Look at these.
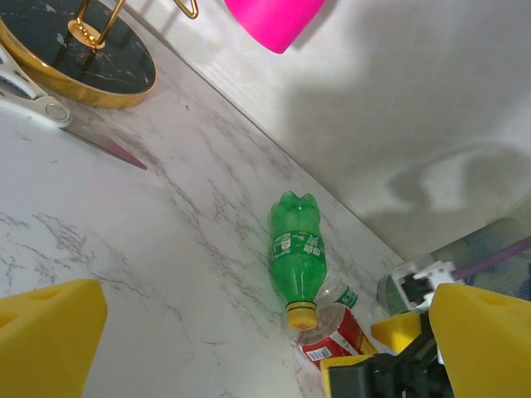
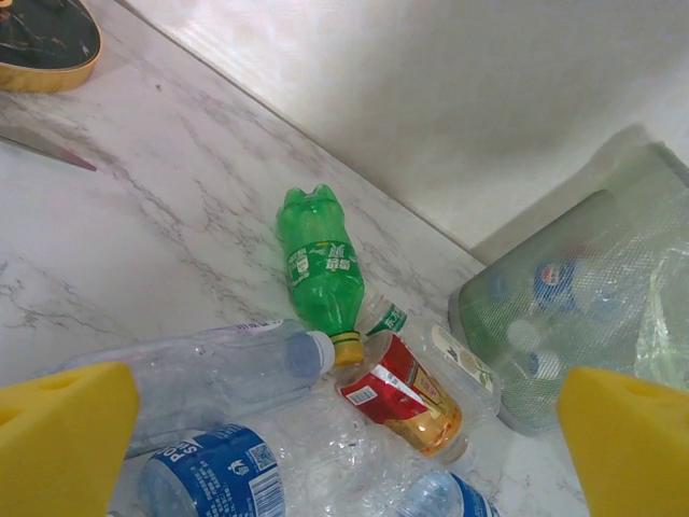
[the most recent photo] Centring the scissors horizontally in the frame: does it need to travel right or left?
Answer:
right
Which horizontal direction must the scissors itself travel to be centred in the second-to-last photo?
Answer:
right
